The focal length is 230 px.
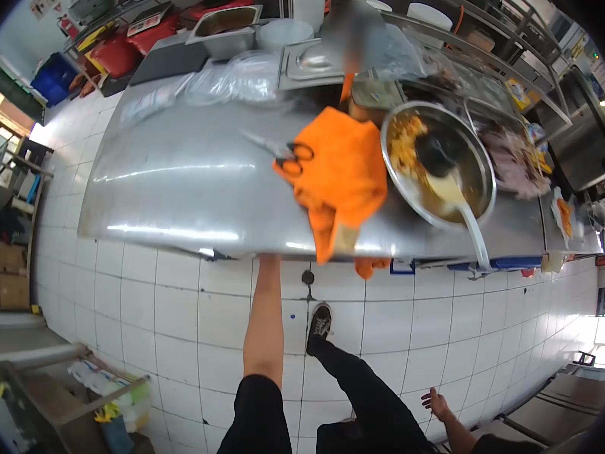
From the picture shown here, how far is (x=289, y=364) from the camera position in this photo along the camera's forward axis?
3.696 ft

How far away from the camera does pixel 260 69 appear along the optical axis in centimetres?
38.9

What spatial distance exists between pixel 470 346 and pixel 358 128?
1.626m

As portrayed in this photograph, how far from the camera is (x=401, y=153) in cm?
36.3

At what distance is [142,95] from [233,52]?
0.817 feet

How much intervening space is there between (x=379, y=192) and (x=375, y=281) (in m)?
0.966

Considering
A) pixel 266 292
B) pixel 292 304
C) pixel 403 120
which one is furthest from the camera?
pixel 292 304

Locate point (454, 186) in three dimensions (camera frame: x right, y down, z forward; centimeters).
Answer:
(26.7, -7.2, 33.8)

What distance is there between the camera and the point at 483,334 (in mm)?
1139

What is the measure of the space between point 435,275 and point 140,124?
4.977 ft

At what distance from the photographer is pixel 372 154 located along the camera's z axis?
1.147 ft

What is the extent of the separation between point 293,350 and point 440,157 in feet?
3.705

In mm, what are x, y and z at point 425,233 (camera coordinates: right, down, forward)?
(218, 11, 371)

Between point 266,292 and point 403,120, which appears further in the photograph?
point 266,292

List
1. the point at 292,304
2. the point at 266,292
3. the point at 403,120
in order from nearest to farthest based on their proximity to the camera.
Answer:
the point at 403,120
the point at 266,292
the point at 292,304

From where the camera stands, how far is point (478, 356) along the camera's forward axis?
1.098m

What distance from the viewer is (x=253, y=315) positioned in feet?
1.456

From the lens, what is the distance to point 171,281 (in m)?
1.186

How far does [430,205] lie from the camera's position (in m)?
0.374

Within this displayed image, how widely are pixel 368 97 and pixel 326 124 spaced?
91 millimetres

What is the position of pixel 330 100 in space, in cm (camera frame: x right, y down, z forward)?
(6.2, -26.5, 43.2)
